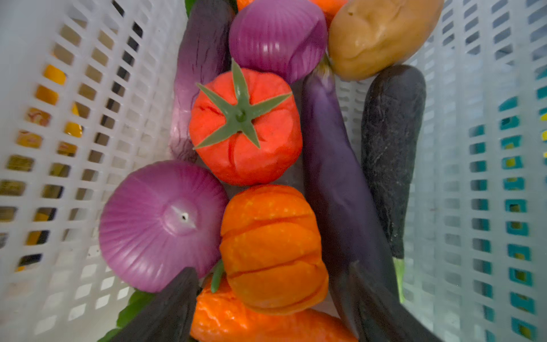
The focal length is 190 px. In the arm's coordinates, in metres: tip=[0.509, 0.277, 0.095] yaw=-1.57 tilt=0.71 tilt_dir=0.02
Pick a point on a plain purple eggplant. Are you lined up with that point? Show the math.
Plain purple eggplant: pixel (339, 197)
Going straight down, the gripper lands at: (267, 274)
Error right in the picture: about 0.045 m
Error up in the picture: about 0.037 m
Picture right, in the arm's axes = (cos(yaw), sin(yaw)) = (cos(-1.57), sin(-1.57)) = (0.001, -1.000)
Picture up, in the arm's axes = (-sin(yaw), cos(yaw)) = (1.000, 0.001)
Move = error right * picture right + error up * picture up = 0.045 * (0.001, -1.000) + 0.037 * (1.000, 0.001) = (0.037, -0.045) m
Target = tip + move = (0.509, 0.277) + (0.037, -0.045) = (0.546, 0.232) m
Distance to move = sqrt(0.037^2 + (-0.045)^2) = 0.058 m
Lined up (within 0.02 m)? 0.058 >= 0.02, so no
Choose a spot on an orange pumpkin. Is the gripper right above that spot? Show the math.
Orange pumpkin: pixel (270, 246)
Going straight down, the gripper lands at: (267, 274)
Error right in the picture: about 0.002 m
Error up in the picture: about 0.013 m
Picture right, in the arm's axes = (cos(yaw), sin(yaw)) = (cos(-1.57), sin(-1.57)) = (0.001, -1.000)
Picture up, in the arm's axes = (-sin(yaw), cos(yaw)) = (1.000, 0.001)
Move = error right * picture right + error up * picture up = 0.002 * (0.001, -1.000) + 0.013 * (1.000, 0.001) = (0.013, -0.002) m
Target = tip + move = (0.509, 0.277) + (0.013, -0.002) = (0.522, 0.275) m
Distance to move = sqrt(0.013^2 + (-0.002)^2) = 0.013 m
Lined up (within 0.02 m)? 0.013 < 0.02, so yes
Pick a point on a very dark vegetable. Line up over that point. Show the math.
Very dark vegetable: pixel (396, 96)
Going straight down, the gripper lands at: (267, 274)
Error right in the picture: about 0.094 m
Error up in the picture: about 0.105 m
Picture right, in the arm's axes = (cos(yaw), sin(yaw)) = (cos(-1.57), sin(-1.57)) = (0.001, -1.000)
Picture up, in the arm's axes = (-sin(yaw), cos(yaw)) = (1.000, 0.001)
Move = error right * picture right + error up * picture up = 0.094 * (0.001, -1.000) + 0.105 * (1.000, 0.001) = (0.105, -0.094) m
Target = tip + move = (0.509, 0.277) + (0.105, -0.094) = (0.614, 0.183) m
Distance to move = sqrt(0.105^2 + (-0.094)^2) = 0.141 m
Lined up before moving (within 0.02 m)? 0.141 >= 0.02, so no
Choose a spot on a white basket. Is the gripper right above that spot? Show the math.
White basket: pixel (473, 254)
Going straight down, the gripper lands at: (267, 274)
Error right in the picture: about 0.116 m
Error up in the picture: about 0.006 m
Picture right, in the arm's axes = (cos(yaw), sin(yaw)) = (cos(-1.57), sin(-1.57)) = (0.001, -1.000)
Picture up, in the arm's axes = (-sin(yaw), cos(yaw)) = (1.000, 0.001)
Move = error right * picture right + error up * picture up = 0.116 * (0.001, -1.000) + 0.006 * (1.000, 0.001) = (0.006, -0.116) m
Target = tip + move = (0.509, 0.277) + (0.006, -0.116) = (0.515, 0.161) m
Distance to move = sqrt(0.006^2 + (-0.116)^2) = 0.116 m
Lined up (within 0.02 m)? 0.116 >= 0.02, so no
